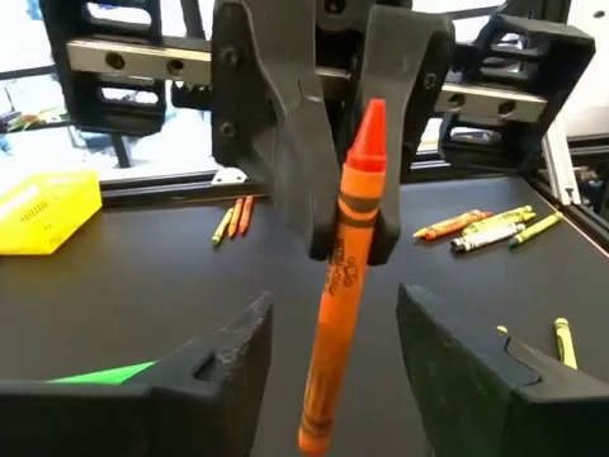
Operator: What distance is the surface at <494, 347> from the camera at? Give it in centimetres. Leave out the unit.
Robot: 7.0
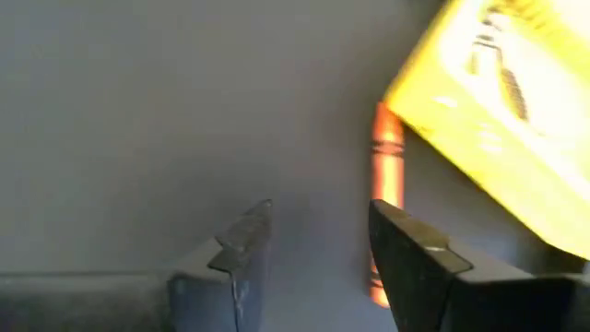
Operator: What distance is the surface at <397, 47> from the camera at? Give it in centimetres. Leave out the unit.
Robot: 15.5
